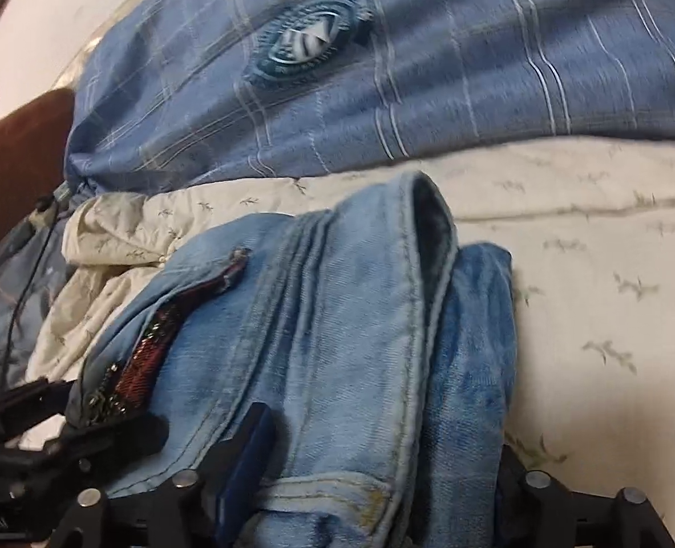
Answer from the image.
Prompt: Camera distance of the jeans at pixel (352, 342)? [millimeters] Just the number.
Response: 112

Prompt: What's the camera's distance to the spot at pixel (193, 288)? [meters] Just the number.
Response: 0.155

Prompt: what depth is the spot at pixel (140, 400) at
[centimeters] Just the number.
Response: 12.6

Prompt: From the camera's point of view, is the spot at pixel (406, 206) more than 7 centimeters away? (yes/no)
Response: yes

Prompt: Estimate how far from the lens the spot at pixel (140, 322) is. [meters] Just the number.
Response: 0.148

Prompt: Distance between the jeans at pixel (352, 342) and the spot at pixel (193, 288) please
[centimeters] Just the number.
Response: 8.5

